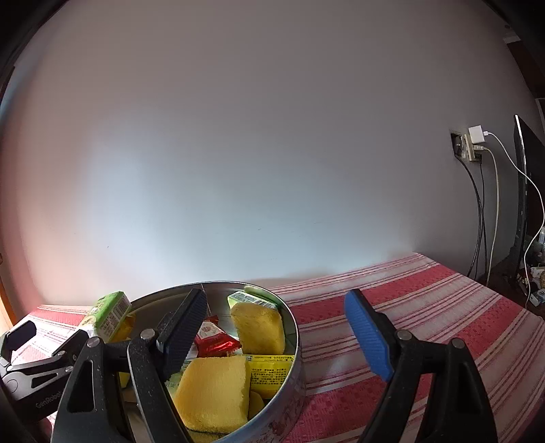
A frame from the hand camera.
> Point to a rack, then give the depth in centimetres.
The camera can't see the rack from here.
> Give me the range from the camera to the tin at 290,409. Reply in plain English.
Close to 12 cm.
> The surface at 432,310 vs the yellow sponge at 212,391: is the first one farther from the camera? Yes or no?
Yes.
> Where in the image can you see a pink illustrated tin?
I can't spot any pink illustrated tin.
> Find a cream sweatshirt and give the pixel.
I don't see a cream sweatshirt.
> Checking: how far is the surface at 361,282 from the surface at 287,114? Reply in plain English.
Around 35 cm.
